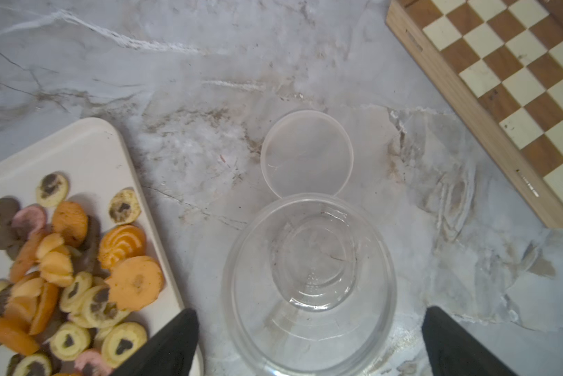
Q: Turning the camera which way, right or left, would succeed in moving the chessboard at (548,91) toward the centre of the frame?
A: Right
Q: If a pan meant to centre the chessboard at (548,91) went the wrong way, which edge of the view would the chessboard at (548,91) drift toward, right or left?
A: Right
